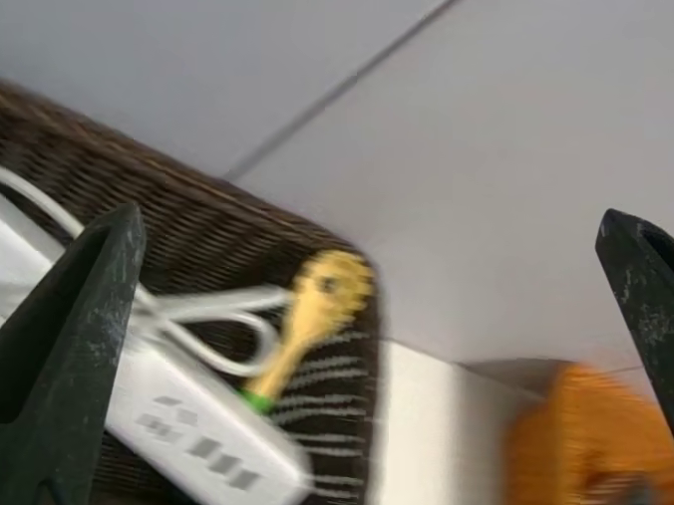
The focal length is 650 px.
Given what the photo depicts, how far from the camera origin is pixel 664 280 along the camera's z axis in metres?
0.103

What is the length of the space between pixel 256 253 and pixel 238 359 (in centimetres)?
6.5

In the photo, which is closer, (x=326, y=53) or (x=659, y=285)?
(x=659, y=285)

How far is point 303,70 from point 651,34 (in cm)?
13.9

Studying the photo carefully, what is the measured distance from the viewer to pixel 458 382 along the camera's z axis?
0.586 m

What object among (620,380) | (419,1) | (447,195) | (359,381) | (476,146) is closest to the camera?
(419,1)

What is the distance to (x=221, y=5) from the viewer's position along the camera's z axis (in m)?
0.251

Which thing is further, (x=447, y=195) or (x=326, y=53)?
(x=447, y=195)

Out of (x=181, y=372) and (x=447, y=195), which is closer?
(x=181, y=372)

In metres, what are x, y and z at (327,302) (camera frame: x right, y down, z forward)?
(-0.006, 0.029, 0.379)

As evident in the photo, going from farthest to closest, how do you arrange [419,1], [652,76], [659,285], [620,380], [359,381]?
[620,380] > [359,381] > [652,76] > [419,1] > [659,285]

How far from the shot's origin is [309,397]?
40.4 cm

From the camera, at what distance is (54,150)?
1.032ft

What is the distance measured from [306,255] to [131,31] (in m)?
0.170

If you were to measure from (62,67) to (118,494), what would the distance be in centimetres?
22.9

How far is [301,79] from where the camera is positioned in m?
0.283

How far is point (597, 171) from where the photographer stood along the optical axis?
325 mm

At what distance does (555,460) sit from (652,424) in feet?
0.529

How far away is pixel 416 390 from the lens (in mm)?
550

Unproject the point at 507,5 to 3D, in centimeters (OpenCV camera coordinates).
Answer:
(6.4, -9.3, 24.1)

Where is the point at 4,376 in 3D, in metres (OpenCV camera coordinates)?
(-0.042, 0.016, 0.081)

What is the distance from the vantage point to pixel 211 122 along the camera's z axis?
31.4 centimetres

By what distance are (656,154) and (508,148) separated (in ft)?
0.228
